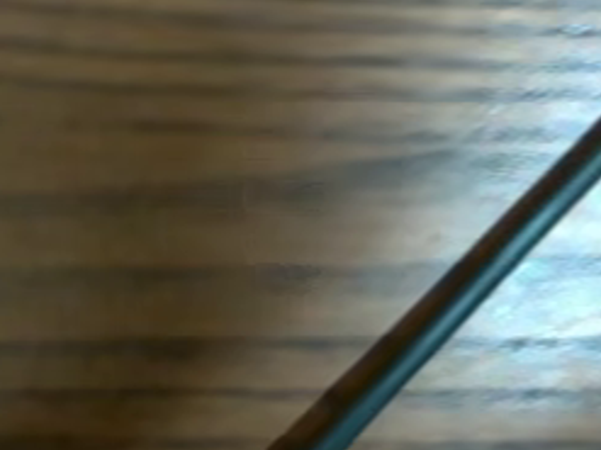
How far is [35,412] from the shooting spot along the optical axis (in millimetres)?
104

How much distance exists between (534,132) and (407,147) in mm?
16

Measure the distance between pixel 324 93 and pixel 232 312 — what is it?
0.030 metres

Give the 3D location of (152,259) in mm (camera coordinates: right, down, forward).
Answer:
(-19, 4, 102)

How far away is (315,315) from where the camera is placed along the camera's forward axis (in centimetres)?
10.1

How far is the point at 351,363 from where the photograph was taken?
0.101 m

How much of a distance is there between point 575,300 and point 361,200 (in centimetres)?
3.0

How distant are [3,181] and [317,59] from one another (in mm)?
43

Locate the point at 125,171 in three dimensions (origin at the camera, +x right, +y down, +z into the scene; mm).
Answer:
(-22, -7, 101)

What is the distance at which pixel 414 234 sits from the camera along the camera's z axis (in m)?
0.099

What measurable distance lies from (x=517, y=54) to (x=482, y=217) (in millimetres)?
21

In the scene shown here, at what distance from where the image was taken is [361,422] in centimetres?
10.0

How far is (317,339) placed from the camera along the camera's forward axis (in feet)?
0.331

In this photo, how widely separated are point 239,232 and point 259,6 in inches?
1.12

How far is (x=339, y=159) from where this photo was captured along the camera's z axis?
3.92 inches

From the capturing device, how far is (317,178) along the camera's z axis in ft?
0.327

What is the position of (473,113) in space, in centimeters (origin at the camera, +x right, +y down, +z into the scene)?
(2.2, -1.4, 9.8)

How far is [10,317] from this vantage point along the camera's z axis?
104 millimetres
